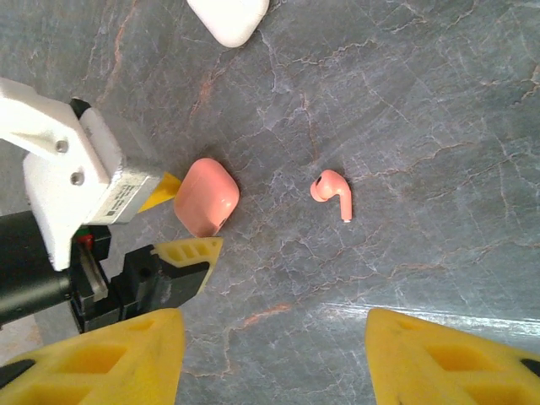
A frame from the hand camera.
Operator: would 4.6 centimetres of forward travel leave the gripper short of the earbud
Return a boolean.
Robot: True
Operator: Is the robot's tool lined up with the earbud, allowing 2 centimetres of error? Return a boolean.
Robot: False
